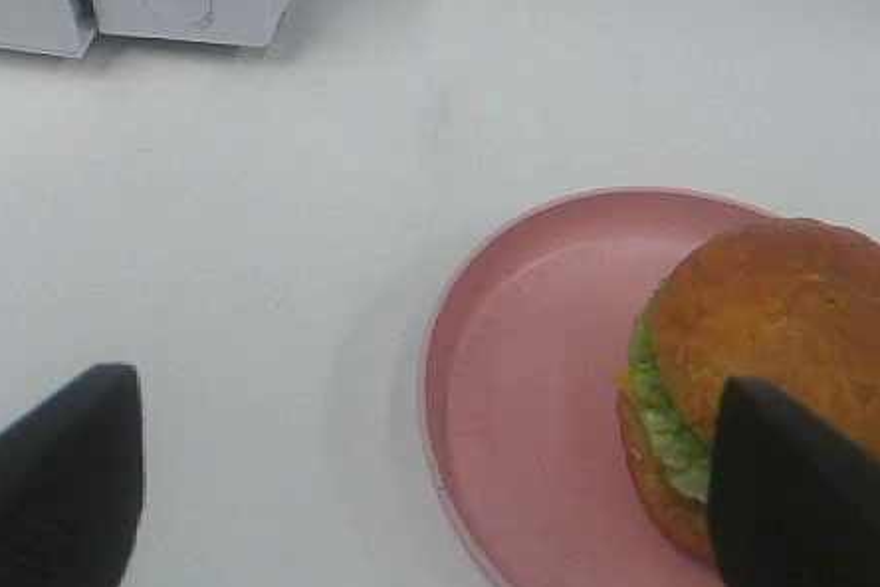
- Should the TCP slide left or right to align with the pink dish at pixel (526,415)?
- Right.
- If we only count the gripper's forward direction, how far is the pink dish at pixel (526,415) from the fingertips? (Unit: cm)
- 23.2 cm.
